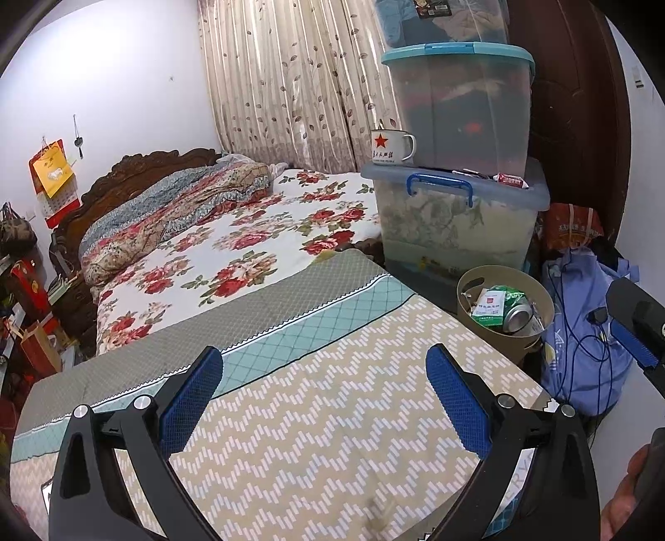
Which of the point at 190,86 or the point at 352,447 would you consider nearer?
the point at 352,447

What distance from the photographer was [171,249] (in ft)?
3.653

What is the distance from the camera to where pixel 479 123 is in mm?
399

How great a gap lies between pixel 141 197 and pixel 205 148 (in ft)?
2.645

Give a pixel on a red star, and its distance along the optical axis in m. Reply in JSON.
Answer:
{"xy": [380, 141], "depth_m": 0.537}

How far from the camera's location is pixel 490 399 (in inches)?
2.61

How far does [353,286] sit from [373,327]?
129mm

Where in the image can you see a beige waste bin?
[472,300]

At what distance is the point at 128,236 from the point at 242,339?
131.1 centimetres

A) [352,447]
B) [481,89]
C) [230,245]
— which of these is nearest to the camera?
[352,447]

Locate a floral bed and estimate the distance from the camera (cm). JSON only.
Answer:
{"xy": [233, 246], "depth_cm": 95.5}

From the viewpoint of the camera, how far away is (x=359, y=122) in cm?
117.7

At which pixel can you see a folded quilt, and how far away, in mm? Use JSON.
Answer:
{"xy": [175, 208], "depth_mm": 1372}

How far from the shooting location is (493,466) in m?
0.040

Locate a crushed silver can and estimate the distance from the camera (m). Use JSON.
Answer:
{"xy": [518, 318], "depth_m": 0.351}

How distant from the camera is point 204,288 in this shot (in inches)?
28.45

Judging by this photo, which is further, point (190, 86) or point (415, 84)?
point (190, 86)

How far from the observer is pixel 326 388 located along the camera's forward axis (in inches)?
12.48

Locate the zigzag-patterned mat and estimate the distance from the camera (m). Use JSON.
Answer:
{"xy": [316, 441], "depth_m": 0.253}

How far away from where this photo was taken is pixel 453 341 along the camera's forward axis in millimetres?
340

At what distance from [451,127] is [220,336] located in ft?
2.159

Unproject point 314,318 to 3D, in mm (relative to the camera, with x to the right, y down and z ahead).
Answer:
(-20, 68, 441)

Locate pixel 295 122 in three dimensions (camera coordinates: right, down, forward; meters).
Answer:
(-0.199, -1.025, 1.438)
